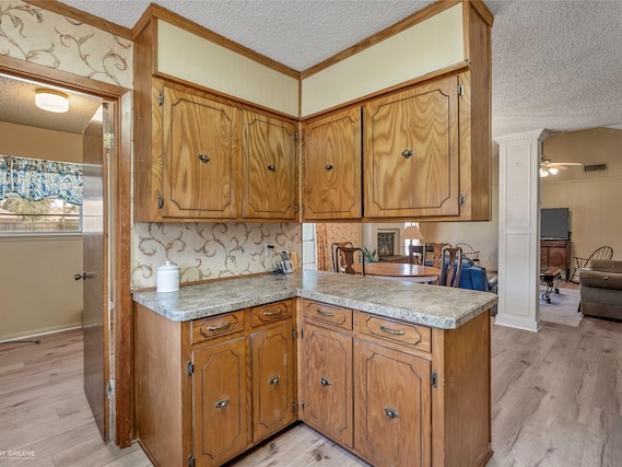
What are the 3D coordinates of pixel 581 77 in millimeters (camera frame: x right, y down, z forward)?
(2148, -1245, 2647)

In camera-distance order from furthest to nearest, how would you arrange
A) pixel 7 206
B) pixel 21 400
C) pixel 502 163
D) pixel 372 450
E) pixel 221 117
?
pixel 502 163 > pixel 7 206 > pixel 21 400 > pixel 221 117 > pixel 372 450

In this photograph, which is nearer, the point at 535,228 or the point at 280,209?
the point at 280,209

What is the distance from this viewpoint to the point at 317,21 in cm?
189

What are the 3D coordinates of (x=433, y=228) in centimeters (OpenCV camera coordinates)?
(375, -17, 1012)

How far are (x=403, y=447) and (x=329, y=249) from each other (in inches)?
201

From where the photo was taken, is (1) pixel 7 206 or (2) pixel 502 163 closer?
(1) pixel 7 206

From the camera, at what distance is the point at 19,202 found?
3725mm

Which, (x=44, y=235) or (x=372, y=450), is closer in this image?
(x=372, y=450)

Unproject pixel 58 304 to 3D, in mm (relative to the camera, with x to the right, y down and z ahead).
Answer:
(-3060, 860, 3927)

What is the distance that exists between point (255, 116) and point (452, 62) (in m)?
1.23

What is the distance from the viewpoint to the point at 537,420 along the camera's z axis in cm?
226

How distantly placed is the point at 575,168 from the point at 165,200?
31.5 feet

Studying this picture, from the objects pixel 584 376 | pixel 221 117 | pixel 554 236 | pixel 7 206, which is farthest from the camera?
pixel 554 236

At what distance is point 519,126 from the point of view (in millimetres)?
3943

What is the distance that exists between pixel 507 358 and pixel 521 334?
3.14 feet

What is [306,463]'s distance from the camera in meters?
1.79

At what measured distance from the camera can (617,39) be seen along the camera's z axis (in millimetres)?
2116

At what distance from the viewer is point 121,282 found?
6.16ft

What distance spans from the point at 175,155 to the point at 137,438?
1.71 meters

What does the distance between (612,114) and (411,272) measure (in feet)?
8.96

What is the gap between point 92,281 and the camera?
7.38 ft

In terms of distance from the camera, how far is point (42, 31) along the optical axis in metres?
1.65
